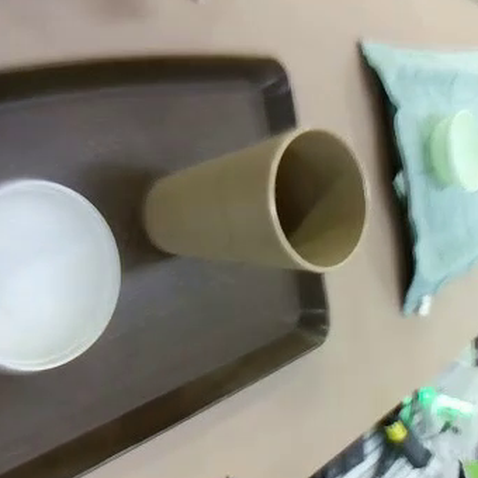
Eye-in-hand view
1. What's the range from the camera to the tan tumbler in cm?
approximately 29.0 centimetres
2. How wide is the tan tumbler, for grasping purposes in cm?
approximately 8.1 centimetres
